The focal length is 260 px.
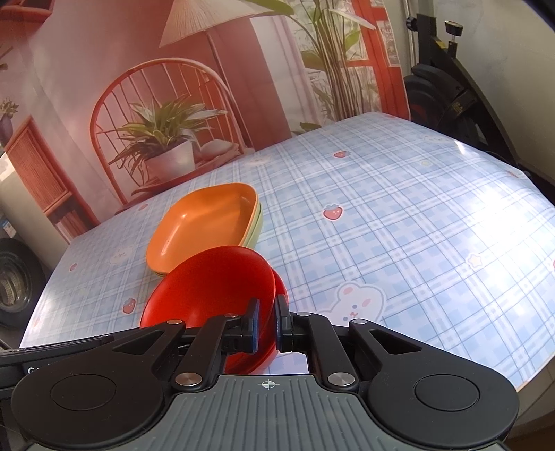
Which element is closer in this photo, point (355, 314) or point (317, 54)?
point (355, 314)

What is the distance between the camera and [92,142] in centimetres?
56.5

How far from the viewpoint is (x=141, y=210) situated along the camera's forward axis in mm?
557

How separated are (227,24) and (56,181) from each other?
2.179ft

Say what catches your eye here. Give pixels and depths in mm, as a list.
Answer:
- printed backdrop [173,104]: 560 mm

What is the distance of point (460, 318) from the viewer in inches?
6.37

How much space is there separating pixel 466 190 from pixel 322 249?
0.211 m

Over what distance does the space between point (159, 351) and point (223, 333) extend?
0.081 ft

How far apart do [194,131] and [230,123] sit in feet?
0.321

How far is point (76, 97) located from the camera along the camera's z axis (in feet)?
1.543

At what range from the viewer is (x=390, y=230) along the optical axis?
0.260m

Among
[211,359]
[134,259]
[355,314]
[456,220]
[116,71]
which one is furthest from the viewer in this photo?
[116,71]

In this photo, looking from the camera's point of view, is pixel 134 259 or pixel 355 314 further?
pixel 134 259

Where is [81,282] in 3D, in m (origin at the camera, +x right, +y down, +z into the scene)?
(-0.365, 0.080, 0.417)

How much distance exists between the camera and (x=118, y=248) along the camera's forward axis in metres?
0.452

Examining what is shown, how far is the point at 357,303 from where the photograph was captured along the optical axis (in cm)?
21.3

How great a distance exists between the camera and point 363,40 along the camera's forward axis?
503 millimetres

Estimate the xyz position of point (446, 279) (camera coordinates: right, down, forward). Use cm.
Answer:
(16.4, 3.4, 19.3)
